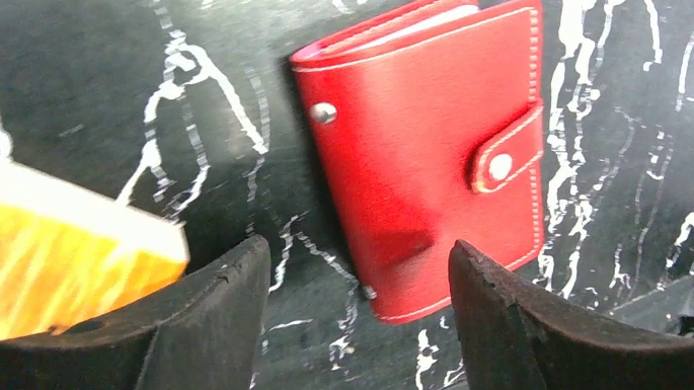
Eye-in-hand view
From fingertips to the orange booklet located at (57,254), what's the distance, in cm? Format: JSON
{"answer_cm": 8}

